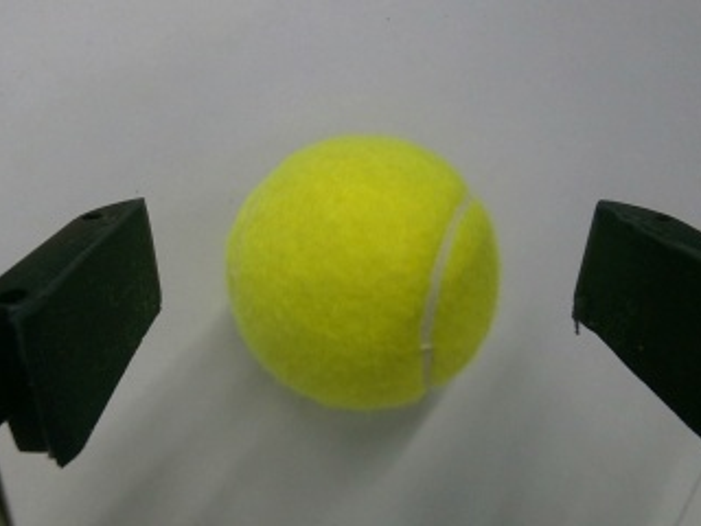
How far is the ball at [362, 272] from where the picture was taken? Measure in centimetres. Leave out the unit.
8.8
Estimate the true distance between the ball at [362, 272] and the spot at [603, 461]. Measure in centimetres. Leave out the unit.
11.2
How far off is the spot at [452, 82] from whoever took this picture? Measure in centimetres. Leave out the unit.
19.4
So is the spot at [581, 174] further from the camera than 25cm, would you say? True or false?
false
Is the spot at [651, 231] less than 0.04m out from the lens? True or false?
false
